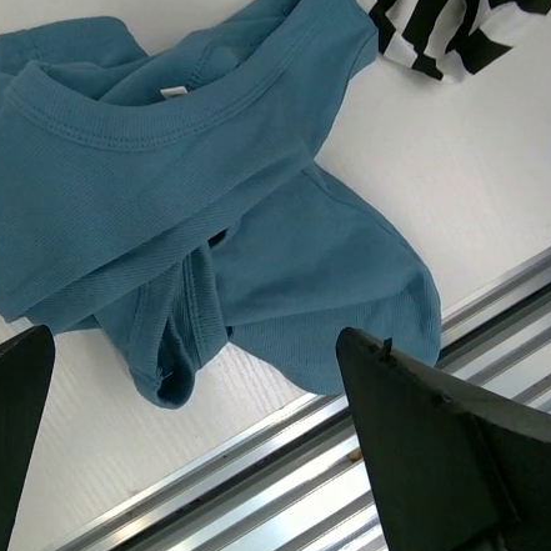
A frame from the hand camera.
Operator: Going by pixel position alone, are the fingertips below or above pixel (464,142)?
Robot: In the frame, the fingertips are below pixel (464,142).
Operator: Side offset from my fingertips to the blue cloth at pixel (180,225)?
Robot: 10 mm to the left, roughly.
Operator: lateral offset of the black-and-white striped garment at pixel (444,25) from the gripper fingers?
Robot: Best guess: 146 mm to the right.
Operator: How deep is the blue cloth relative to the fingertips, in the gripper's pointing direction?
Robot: 79 mm along the approach axis.
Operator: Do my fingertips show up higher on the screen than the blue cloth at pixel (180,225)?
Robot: No.
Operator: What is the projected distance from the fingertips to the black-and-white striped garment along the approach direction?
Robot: Still 227 mm.
